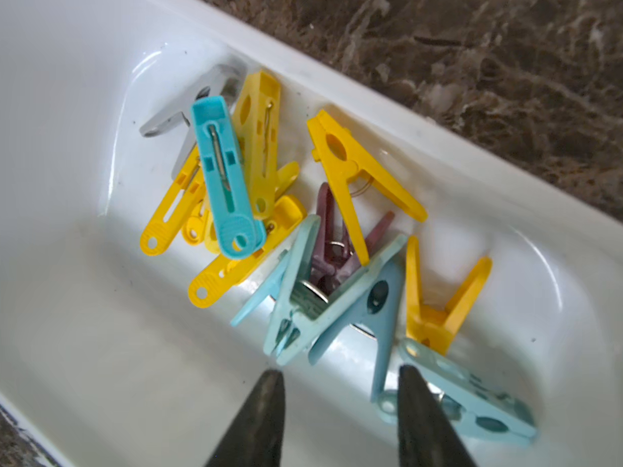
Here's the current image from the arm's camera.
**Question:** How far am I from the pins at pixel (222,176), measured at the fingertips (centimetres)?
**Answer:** 7.3

